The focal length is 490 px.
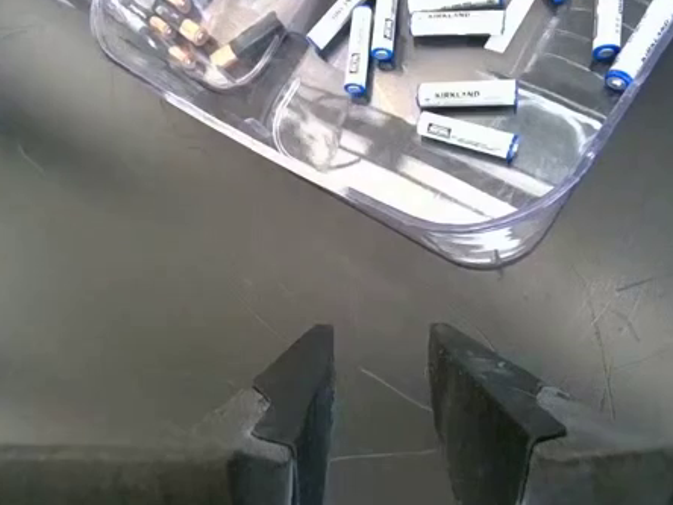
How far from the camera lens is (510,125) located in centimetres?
21.8

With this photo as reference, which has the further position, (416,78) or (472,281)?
(416,78)

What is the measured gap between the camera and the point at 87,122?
0.316 m

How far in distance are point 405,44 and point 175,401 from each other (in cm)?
21.3

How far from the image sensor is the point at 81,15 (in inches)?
13.43

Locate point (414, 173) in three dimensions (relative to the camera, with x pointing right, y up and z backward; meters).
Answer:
(0.036, 0.036, -0.229)

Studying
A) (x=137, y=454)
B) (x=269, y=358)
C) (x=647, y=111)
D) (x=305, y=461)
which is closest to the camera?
(x=137, y=454)

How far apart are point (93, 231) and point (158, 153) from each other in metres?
0.062

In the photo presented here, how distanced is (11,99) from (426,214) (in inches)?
12.35

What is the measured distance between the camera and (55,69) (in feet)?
1.112

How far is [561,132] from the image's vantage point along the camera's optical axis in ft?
0.688

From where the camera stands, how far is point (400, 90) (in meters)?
0.240

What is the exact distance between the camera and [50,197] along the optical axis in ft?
1.029

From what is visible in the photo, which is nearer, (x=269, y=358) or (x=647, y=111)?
(x=647, y=111)

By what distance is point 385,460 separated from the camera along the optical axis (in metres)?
0.209

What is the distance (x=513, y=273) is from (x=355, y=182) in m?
0.084

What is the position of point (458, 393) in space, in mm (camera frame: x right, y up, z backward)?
(21, -24, -85)

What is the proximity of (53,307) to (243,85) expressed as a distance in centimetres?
17.3

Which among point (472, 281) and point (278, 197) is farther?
point (278, 197)

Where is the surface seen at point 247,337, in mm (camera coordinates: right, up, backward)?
(-44, -42, -244)

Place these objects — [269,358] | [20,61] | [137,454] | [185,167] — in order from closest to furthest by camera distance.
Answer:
[137,454], [269,358], [185,167], [20,61]

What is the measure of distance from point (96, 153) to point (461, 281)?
0.237m

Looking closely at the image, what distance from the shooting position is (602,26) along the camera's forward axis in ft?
0.665
